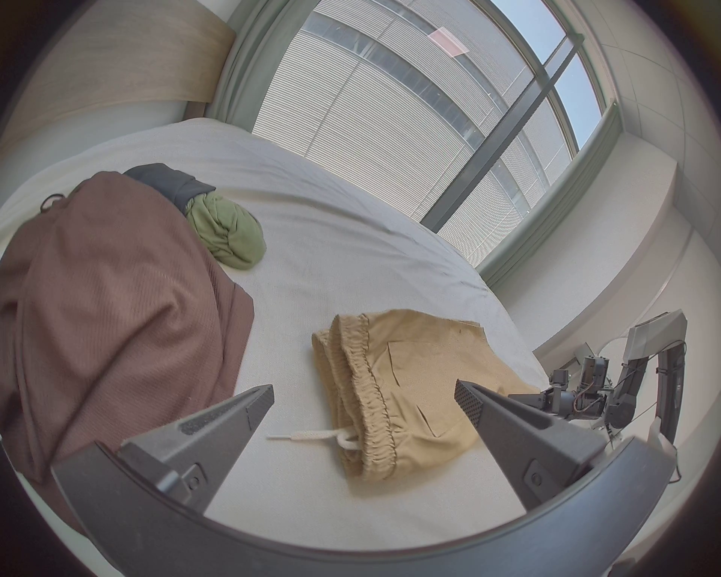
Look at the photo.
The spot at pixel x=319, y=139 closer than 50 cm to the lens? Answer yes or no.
No.

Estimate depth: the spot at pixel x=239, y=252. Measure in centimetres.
21.8 cm.

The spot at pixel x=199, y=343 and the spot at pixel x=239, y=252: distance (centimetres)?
13.2 cm.

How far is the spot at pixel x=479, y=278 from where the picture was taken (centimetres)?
120.8 cm.

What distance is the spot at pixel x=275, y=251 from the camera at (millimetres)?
282 mm.

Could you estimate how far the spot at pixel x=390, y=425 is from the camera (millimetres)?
144 mm.

